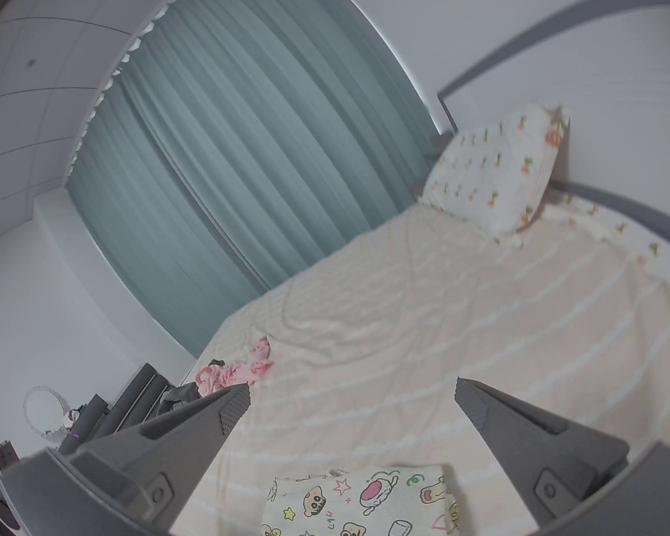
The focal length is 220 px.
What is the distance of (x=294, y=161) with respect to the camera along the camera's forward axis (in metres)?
1.36

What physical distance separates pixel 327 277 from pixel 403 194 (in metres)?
0.87

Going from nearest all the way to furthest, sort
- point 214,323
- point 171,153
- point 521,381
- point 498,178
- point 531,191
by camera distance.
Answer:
point 521,381 → point 531,191 → point 498,178 → point 171,153 → point 214,323

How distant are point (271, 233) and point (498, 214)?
1.43 m

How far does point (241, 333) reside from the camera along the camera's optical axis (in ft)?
3.68

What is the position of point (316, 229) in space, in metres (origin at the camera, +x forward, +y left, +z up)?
(1.547, 0.131, 0.273)

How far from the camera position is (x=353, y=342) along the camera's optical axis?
0.53 meters

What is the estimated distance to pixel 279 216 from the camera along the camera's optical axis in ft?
5.03

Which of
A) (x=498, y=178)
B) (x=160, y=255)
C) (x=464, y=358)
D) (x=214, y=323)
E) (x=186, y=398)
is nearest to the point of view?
(x=464, y=358)

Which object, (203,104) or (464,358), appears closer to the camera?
(464,358)

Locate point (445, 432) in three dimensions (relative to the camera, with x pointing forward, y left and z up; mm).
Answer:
(242, -156, -234)

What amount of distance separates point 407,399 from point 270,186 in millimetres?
1478

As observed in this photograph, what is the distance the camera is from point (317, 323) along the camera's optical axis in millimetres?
718

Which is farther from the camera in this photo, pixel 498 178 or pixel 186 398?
pixel 186 398

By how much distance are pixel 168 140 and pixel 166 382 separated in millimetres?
2404

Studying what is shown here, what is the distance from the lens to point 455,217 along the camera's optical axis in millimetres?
716

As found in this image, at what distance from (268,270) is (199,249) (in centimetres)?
64.3

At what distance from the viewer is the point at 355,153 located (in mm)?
1313

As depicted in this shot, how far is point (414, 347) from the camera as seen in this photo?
16.02 inches

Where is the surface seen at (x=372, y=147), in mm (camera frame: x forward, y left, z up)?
(1326, -236, 787)

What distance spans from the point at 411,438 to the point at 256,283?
170.5 cm

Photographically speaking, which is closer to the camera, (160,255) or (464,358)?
(464,358)

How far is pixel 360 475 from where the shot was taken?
8.82 inches
